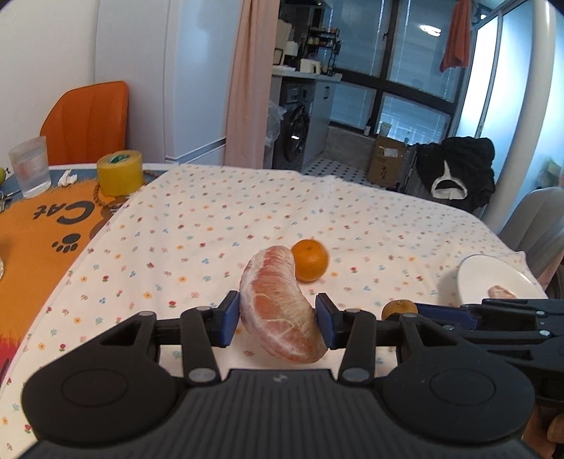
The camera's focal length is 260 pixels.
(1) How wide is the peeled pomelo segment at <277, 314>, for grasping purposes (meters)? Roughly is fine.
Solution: Looks like 0.04 meters.
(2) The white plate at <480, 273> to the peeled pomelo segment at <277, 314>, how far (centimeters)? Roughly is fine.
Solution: I'd say 30 centimeters.
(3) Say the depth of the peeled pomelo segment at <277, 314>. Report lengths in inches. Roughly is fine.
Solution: 5 inches from the camera.
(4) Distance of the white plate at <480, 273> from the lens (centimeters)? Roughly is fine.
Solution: That's 27 centimeters.
